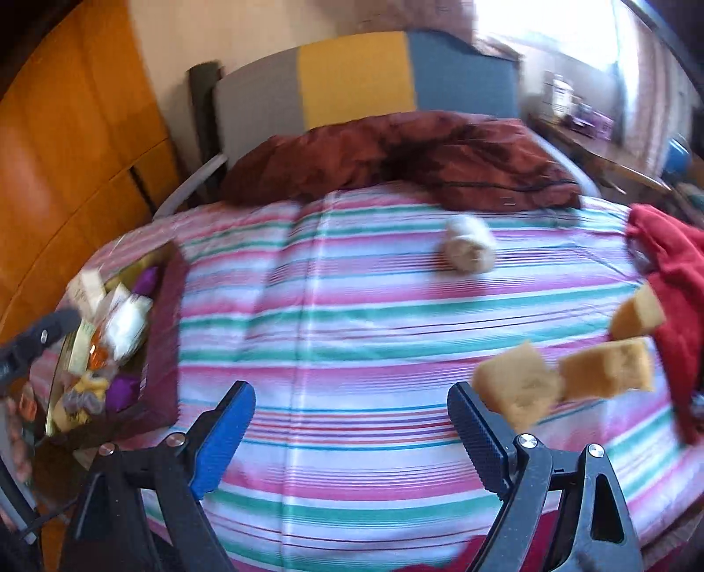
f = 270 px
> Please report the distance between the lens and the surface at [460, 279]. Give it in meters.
It's roughly 0.269 meters from the lens.
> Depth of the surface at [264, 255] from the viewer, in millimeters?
Close to 343 millimeters.
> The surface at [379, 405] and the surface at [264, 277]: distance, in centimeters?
Estimated: 20.7 centimeters.
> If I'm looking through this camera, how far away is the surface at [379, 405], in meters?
0.198 meters or so.
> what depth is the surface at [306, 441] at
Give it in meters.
The surface at [306, 441] sits about 0.186 meters away.
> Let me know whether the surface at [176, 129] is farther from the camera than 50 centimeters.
yes
